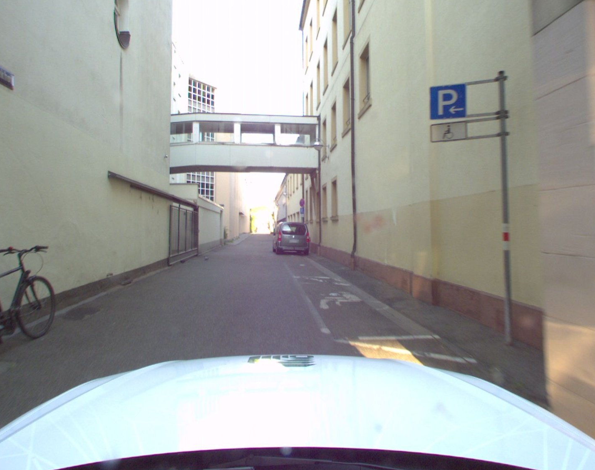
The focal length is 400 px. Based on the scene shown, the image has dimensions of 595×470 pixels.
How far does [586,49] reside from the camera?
206cm

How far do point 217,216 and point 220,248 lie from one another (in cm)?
215

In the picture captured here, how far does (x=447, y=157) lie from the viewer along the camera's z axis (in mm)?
6435

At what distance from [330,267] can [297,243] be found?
7.00m

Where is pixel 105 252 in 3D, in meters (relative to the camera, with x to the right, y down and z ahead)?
(-3.78, 0.32, 7.76)

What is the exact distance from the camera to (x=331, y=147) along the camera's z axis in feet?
57.4

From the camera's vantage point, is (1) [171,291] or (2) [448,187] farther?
(1) [171,291]

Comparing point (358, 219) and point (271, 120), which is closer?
point (358, 219)

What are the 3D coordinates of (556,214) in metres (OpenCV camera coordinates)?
(1.39, -0.12, 2.25)

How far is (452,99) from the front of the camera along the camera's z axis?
4801 millimetres

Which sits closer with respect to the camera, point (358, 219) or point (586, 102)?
point (586, 102)

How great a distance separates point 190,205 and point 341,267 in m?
6.93

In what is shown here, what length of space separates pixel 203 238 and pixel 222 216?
10518 millimetres

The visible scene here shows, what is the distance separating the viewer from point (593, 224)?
2.05m

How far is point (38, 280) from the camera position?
487 cm

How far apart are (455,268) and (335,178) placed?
10.6 metres

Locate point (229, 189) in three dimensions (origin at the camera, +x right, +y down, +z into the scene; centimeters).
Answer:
(-654, -423, 3746)

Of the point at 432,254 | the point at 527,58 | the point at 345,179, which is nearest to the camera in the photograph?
the point at 527,58

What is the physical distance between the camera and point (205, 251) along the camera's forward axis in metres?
22.0

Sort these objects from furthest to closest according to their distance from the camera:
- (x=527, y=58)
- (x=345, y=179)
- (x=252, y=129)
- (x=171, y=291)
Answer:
(x=252, y=129) → (x=345, y=179) → (x=171, y=291) → (x=527, y=58)

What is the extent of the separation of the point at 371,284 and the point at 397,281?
120 centimetres

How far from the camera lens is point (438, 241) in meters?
6.89

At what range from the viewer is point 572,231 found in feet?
7.09
